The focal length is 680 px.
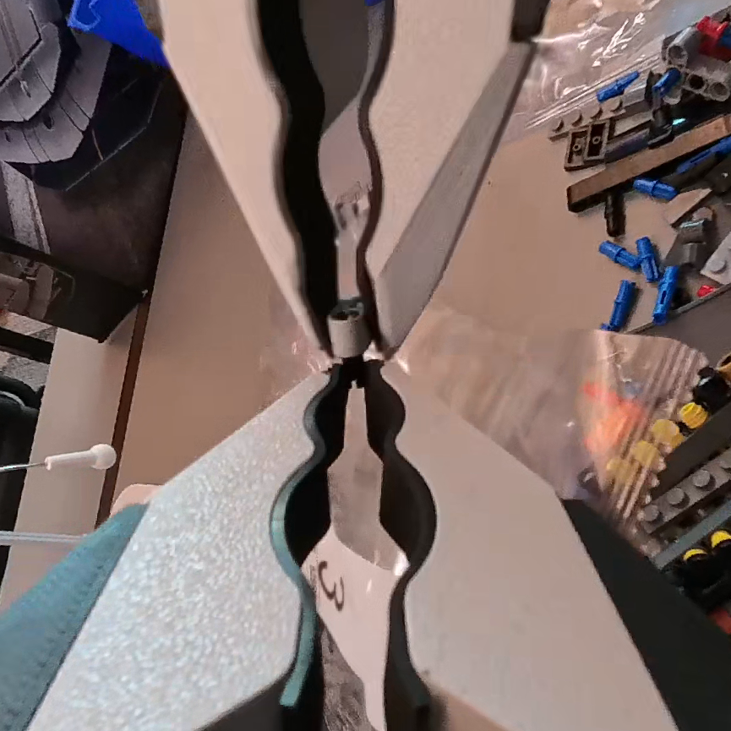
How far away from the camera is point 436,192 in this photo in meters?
0.121

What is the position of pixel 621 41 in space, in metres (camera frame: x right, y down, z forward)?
(0.096, -0.120, 0.274)

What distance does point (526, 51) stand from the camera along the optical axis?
4.29 inches

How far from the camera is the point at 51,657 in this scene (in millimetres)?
69

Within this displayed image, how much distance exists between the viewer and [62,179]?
0.481m

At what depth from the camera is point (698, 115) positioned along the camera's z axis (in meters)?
0.243

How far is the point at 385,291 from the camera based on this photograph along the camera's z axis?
5.29 inches

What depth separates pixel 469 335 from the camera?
0.286 meters

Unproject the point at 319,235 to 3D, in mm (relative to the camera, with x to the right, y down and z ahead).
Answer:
(-9, -25, 140)

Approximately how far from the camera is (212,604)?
0.249 feet

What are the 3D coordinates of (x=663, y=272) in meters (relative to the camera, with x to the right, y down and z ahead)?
(0.100, -0.029, 0.235)

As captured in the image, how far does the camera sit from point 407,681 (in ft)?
0.221
